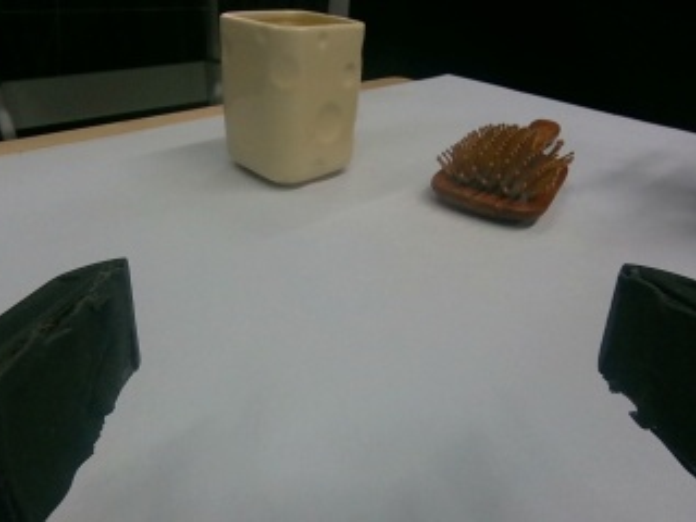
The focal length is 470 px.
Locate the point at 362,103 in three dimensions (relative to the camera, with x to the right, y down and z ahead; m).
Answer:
(0.017, -0.192, 0.575)

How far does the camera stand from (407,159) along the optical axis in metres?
0.43

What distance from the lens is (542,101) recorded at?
2.084 ft

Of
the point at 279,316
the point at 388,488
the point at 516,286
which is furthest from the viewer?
the point at 516,286

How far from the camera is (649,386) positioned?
8.0 centimetres

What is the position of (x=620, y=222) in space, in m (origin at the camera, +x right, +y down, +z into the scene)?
(0.198, -0.028, 0.351)

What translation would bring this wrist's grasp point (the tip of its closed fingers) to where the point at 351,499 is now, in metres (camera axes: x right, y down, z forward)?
(-0.003, 0.072, 0.044)

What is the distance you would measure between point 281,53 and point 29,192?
0.670 feet

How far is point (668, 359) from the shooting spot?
0.250 ft

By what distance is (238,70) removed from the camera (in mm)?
329

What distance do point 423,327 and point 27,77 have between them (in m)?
1.73

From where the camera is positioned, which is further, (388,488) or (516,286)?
(516,286)

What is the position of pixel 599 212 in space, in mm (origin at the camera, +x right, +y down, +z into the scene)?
(189, -37, 365)

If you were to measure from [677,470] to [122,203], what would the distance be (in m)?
0.33

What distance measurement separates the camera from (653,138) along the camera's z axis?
1.744ft

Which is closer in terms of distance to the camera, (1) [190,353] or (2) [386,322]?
(1) [190,353]

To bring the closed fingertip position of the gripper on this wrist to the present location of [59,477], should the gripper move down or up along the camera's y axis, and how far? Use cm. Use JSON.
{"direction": "down", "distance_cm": 2.4}

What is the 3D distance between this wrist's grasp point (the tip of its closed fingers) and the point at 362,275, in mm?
155

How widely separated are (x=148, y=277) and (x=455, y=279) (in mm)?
171

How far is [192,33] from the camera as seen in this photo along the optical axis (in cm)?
171.5

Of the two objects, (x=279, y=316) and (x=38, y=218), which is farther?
(x=38, y=218)

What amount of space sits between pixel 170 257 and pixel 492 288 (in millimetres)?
184

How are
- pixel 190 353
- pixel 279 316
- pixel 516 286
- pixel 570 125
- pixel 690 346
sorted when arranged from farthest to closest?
pixel 570 125, pixel 516 286, pixel 279 316, pixel 190 353, pixel 690 346

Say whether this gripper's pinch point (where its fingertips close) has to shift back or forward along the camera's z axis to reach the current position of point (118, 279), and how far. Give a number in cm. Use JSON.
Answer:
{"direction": "back", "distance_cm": 3.1}

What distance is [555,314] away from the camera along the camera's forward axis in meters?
0.25

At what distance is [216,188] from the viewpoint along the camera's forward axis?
1.151 feet

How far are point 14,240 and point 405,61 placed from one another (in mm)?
1236
